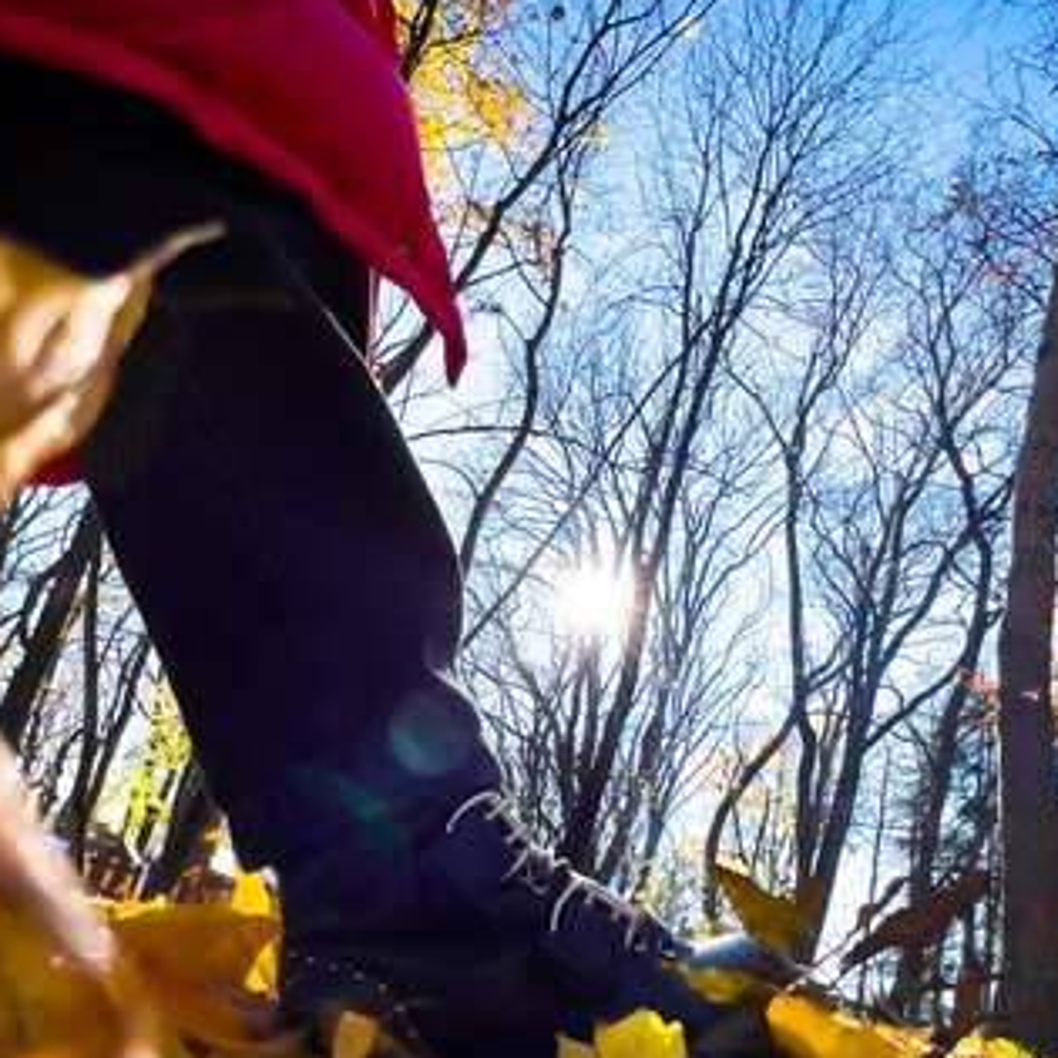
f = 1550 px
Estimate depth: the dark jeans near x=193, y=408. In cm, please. Looks like 81.7 centimetres.
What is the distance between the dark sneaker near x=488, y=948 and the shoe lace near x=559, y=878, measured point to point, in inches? Best guess: 2.6 inches.
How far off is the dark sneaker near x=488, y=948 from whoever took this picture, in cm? About 80.6 centimetres.
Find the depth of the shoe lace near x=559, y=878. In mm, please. Its depth is about 850 millimetres.
